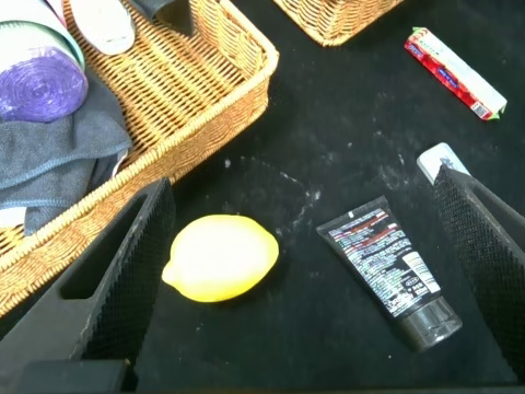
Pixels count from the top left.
[INFO] gripper opening for the lemon at x=221, y=256: 2.7 in
[INFO] range to the lemon at x=221, y=256: 10.0 in
